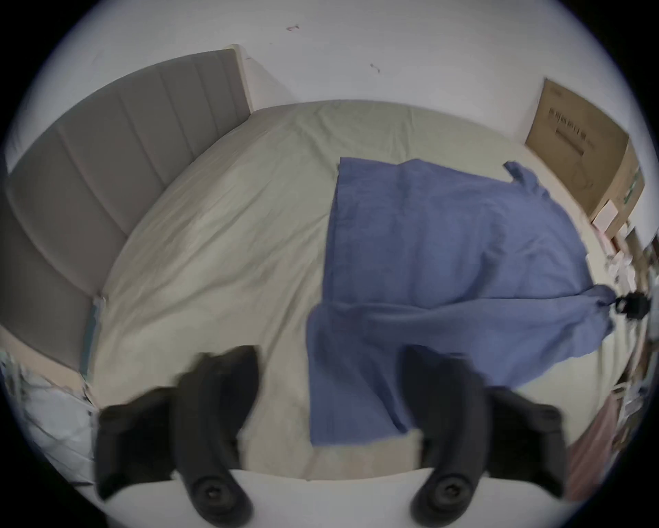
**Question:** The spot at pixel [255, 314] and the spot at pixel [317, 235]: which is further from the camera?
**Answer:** The spot at pixel [317, 235], by depth.

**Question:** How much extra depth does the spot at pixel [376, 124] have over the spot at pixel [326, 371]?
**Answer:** The spot at pixel [376, 124] is farther by 11.5 inches.

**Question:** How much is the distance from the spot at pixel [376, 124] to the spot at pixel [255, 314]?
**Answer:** Estimated: 21.8 inches.

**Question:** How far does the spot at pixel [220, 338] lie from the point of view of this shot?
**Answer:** 6.8 inches, roughly.

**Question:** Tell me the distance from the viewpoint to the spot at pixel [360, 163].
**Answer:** 12.7 inches, roughly.

